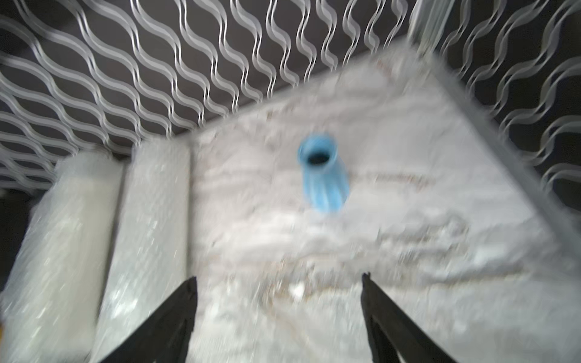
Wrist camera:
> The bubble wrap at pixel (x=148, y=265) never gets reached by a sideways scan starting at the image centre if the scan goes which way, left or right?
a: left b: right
b
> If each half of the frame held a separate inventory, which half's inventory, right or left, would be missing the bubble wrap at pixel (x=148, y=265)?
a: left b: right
b
